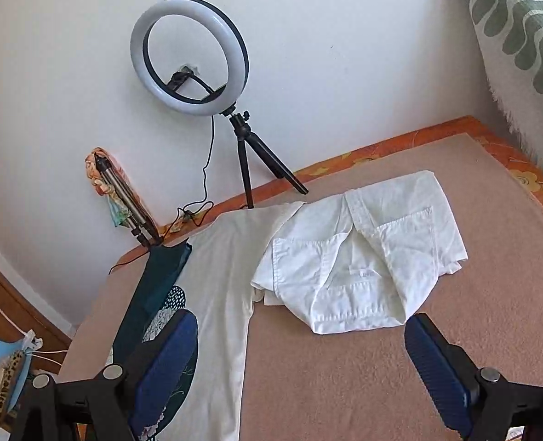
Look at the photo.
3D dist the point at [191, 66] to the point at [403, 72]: 44.3 centimetres
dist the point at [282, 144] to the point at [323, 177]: 13.0 centimetres
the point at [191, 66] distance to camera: 53.1 centimetres
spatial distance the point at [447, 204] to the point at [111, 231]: 98.6 centimetres
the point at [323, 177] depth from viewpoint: 56.9 centimetres
